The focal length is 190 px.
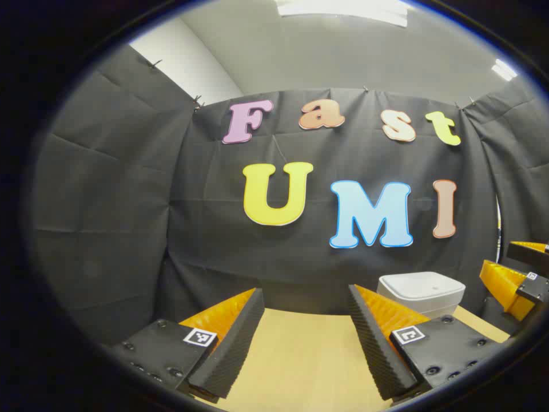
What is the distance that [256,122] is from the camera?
1003 millimetres

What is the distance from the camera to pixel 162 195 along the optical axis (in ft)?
3.204

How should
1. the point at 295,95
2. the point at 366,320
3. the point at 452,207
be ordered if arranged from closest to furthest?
1. the point at 366,320
2. the point at 452,207
3. the point at 295,95

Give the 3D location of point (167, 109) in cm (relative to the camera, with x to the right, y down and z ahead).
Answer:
(-77.1, -74.7, 93.8)

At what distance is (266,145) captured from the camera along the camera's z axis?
3.114 ft

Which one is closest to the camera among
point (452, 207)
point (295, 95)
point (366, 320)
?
point (366, 320)

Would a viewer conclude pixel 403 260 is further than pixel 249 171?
No

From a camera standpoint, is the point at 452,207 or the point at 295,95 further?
the point at 295,95

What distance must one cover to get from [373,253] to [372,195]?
307mm

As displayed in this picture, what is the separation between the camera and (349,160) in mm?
821

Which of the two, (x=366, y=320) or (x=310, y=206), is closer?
(x=366, y=320)

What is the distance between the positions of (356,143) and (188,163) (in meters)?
0.980

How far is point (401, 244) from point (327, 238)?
1.180ft

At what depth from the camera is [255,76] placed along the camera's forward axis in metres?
1.873

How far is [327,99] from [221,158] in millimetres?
751

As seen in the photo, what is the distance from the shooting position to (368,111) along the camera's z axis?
831 mm

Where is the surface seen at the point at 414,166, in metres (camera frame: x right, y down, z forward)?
(0.708, -0.245, 0.722)

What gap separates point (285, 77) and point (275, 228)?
221.0 cm

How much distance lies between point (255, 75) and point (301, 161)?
202.8cm

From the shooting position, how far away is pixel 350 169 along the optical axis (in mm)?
812

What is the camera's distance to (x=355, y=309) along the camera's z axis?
0.108m

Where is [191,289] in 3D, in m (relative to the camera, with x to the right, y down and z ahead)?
(-0.517, 0.555, 0.917)

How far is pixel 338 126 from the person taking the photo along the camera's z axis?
86.8 centimetres
